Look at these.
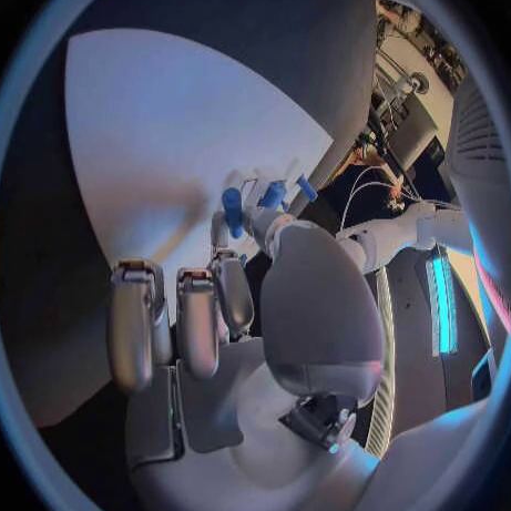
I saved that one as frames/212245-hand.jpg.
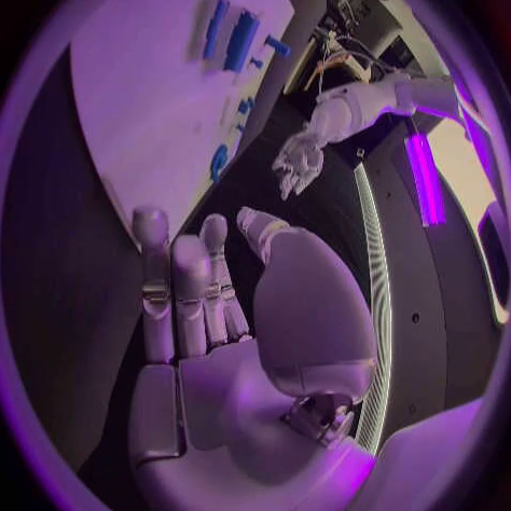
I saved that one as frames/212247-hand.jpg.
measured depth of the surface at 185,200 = 10.1 inches
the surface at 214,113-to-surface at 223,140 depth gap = 4.0 inches
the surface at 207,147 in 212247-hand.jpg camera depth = 8.8 inches
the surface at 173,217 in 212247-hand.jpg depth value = 9.3 inches
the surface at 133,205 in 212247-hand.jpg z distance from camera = 4.7 inches
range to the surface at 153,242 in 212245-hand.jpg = 3.9 inches
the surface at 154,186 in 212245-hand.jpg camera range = 2.8 inches
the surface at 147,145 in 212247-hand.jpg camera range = 3.9 inches
